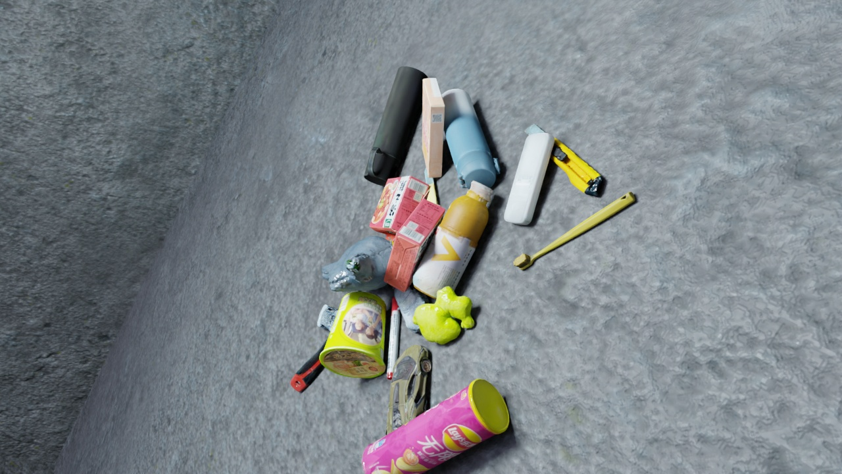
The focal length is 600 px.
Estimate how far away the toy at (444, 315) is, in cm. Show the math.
Edge pixels: (420, 333), (471, 300)
Physical size across the view ~ 9.0 cm
Size in pixels = sqrt((471 - 420)**2 + (333 - 300)**2) = 61 px
Depth = focal length * physical size / size in pixels = 600 * 9.0 / 61 = 88.5 cm
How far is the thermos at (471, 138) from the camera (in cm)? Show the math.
Edge pixels: (455, 88), (487, 186)
Physical size across the view ~ 17.4 cm
Size in pixels = sqrt((487 - 455)**2 + (186 - 88)**2) = 103 px
Depth = focal length * physical size / size in pixels = 600 * 17.4 / 103 = 101.4 cm
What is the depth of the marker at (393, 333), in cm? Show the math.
Edge pixels: (396, 299), (389, 379)
Physical size across the view ~ 13.7 cm
Size in pixels = sqrt((396 - 389)**2 + (379 - 299)**2) = 80 px
Depth = focal length * physical size / size in pixels = 600 * 13.7 / 80 = 102.8 cm
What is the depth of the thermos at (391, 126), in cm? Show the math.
Edge pixels: (416, 68), (378, 184)
Physical size across the view ~ 24.9 cm
Size in pixels = sqrt((416 - 378)**2 + (184 - 68)**2) = 122 px
Depth = focal length * physical size / size in pixels = 600 * 24.9 / 122 = 122.5 cm
